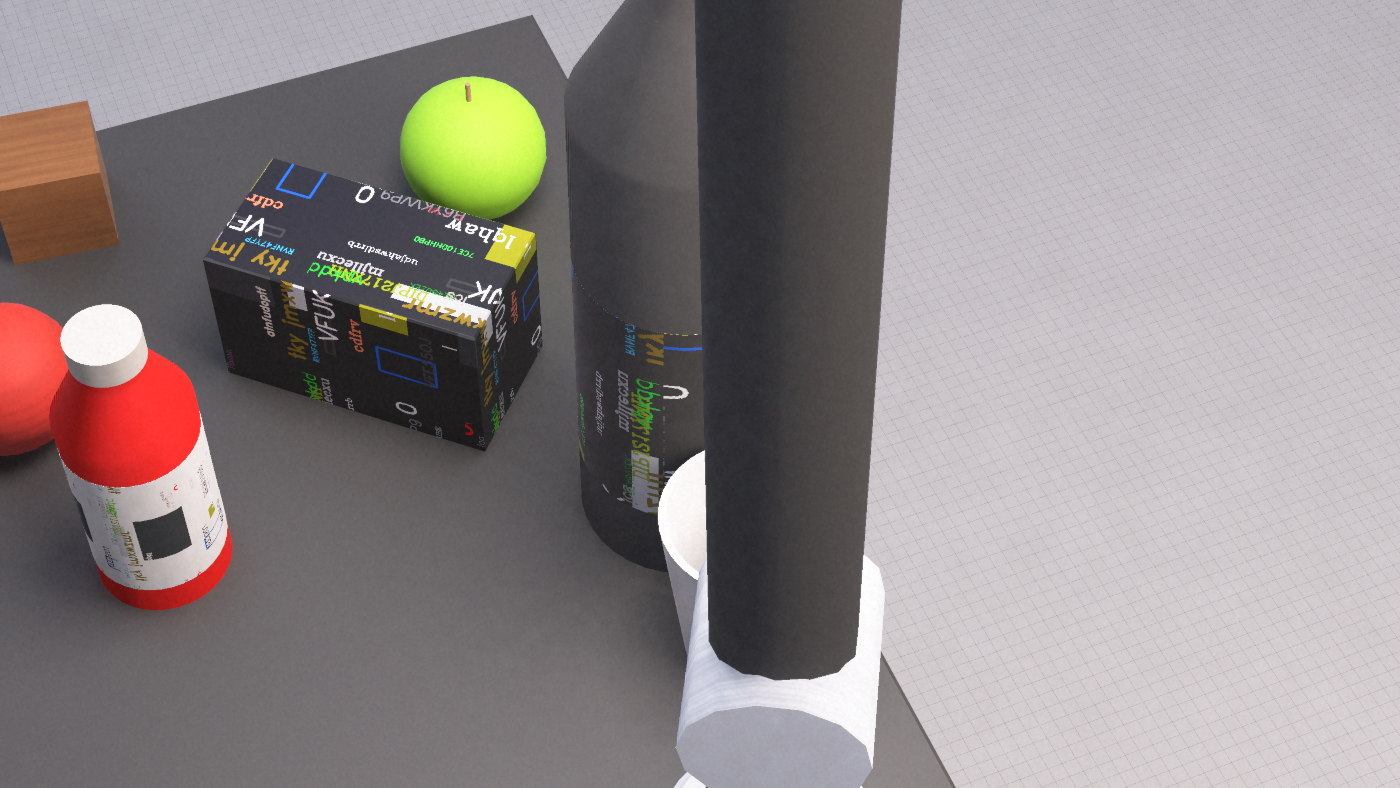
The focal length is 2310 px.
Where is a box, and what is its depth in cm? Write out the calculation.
Location: (377, 302)
Endpoints: (210, 249), (539, 351)
Size in pixels = √((539 - 210)² + (351 - 249)²) = 344 px
Actual size ≈ 15.1 cm
Depth = focal length · actual size / size in pixels = 2310 · 15.1 / 344 = 101.4 cm
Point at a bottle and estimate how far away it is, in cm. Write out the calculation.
Location: (138, 464)
Endpoints: (68, 479), (204, 433)
Size in pixels = √((204 - 68)² + (479 - 433)²) = 144 px
Actual size ≈ 5.4 cm
Depth = focal length · actual size / size in pixels = 2310 · 5.4 / 144 = 86.6 cm
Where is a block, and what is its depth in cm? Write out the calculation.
Location: (53, 184)
Endpoints: (37, 110), (64, 255)
Size in pixels = √((64 - 37)² + (255 - 110)²) = 147 px
Actual size ≈ 6.8 cm
Depth = focal length · actual size / size in pixels = 2310 · 6.8 / 147 = 106.9 cm
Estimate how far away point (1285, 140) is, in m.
2.014
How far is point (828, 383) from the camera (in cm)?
61.6
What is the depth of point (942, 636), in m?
1.687
